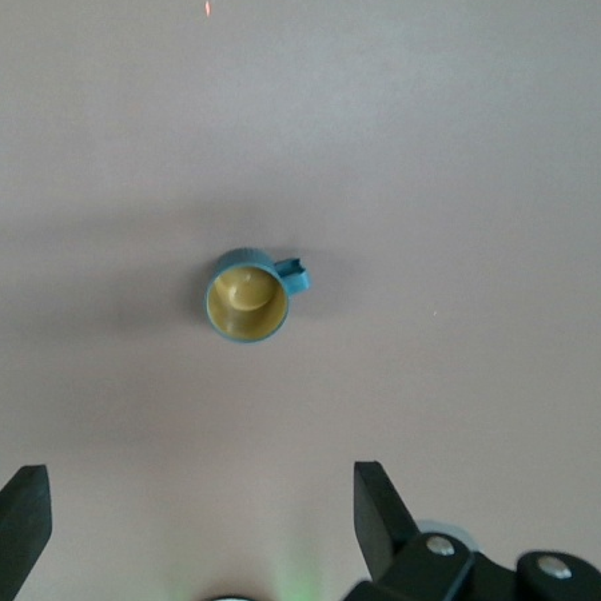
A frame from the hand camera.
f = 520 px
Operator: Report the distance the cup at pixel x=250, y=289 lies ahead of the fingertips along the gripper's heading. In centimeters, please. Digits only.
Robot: 43.2
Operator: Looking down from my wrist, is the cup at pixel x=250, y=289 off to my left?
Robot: no
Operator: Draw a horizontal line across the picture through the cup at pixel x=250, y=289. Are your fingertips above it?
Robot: no
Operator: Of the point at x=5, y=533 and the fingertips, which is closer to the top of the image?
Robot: the fingertips
